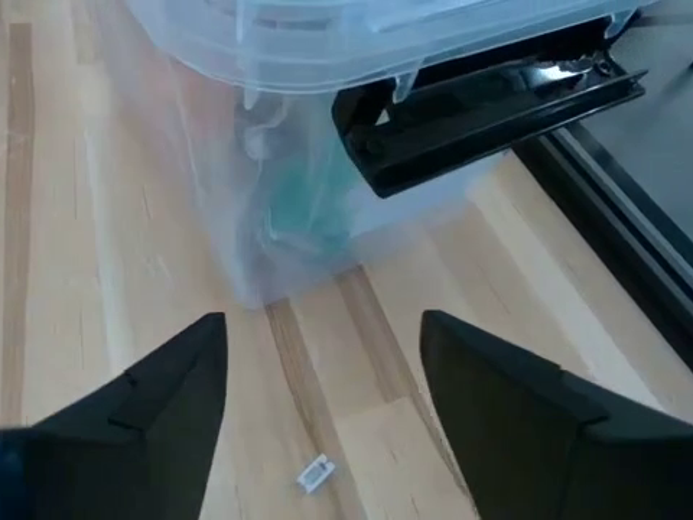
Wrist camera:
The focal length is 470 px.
[request] how much up/down does the arm need to go, in the end effector's frame, to face the tiny white scrap straight on
[reply] 9.3 cm down.
[request] Compute the distance along the gripper's forward axis from the finger tips to the tiny white scrap.
[reply] About 5.3 cm.
